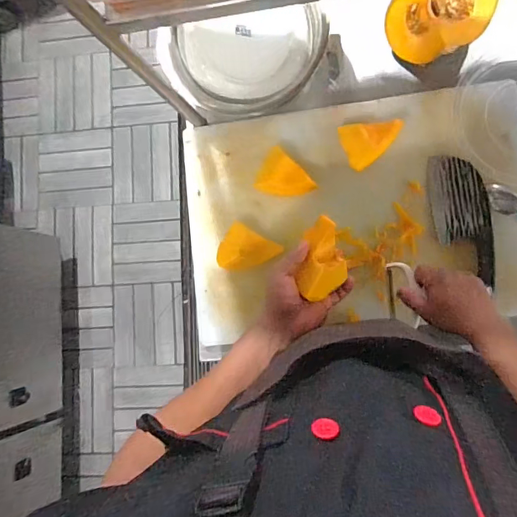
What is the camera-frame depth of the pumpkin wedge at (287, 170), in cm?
73.8
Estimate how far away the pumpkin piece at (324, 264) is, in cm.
61.4
